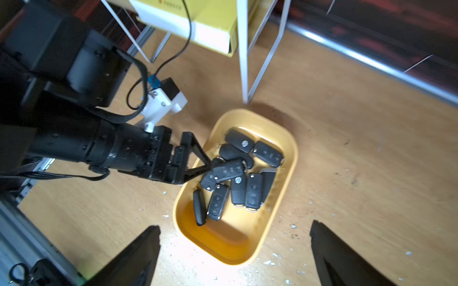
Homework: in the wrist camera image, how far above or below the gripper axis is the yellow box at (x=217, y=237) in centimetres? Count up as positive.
-21.7
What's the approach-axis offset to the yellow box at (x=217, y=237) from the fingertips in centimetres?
14.5
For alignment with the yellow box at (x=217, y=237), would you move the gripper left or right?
left
